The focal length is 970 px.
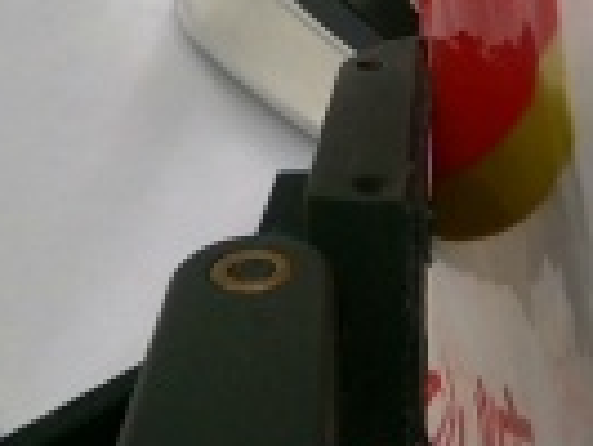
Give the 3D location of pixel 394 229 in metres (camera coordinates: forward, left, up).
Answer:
(0.079, -0.008, 0.000)

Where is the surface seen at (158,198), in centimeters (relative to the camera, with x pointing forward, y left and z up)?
(25.0, 3.3, 0.7)

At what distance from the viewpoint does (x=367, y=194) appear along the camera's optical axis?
0.266ft

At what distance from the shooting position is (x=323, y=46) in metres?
0.220

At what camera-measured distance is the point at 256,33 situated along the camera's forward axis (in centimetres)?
23.0

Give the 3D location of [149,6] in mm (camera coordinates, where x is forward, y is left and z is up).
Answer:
(255, 37, 56)

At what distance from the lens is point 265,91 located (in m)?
0.244

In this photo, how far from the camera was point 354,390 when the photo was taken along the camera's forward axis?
0.271 feet

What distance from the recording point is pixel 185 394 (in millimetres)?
66

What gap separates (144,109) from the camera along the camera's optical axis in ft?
0.825

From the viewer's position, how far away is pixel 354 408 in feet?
0.272

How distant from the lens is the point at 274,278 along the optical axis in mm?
77
